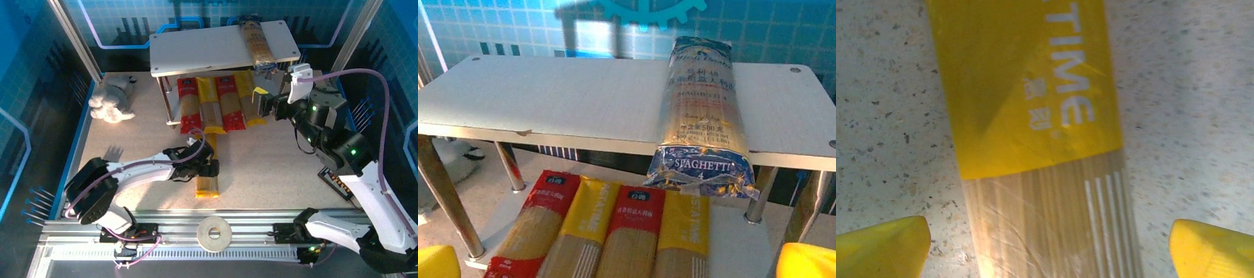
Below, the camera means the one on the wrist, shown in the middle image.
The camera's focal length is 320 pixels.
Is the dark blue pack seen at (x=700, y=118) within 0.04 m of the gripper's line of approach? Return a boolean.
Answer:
False
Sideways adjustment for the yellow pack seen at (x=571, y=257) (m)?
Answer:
0.068 m to the left
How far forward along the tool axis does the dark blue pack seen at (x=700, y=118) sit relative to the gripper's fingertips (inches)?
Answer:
7.4 in
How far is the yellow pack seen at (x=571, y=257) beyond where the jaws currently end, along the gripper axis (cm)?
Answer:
29.9 cm
